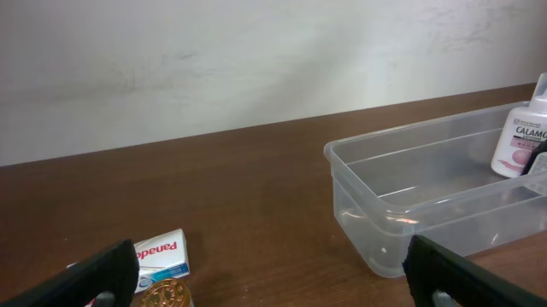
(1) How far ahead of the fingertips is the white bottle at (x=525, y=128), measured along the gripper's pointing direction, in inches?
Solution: That'd be 10.2 in.
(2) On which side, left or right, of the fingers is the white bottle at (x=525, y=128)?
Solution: Pretty sure it's right.
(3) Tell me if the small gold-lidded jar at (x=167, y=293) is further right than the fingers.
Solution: nope
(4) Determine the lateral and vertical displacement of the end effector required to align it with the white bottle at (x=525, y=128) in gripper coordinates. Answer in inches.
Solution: The sideways and vertical offset from the gripper's axis to the white bottle at (x=525, y=128) is 12.6 in right and 2.0 in down.
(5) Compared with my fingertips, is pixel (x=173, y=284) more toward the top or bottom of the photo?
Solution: Pixel (x=173, y=284) is closer to the bottom edge than the fingertips.
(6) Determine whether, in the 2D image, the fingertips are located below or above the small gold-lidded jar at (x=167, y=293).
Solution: In the 2D image, the fingertips are above the small gold-lidded jar at (x=167, y=293).
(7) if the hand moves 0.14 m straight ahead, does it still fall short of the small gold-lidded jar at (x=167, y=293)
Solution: nope
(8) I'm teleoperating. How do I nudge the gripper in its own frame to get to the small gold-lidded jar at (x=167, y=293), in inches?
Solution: Shift 3.3 in left, 5.0 in down and 3.1 in forward.
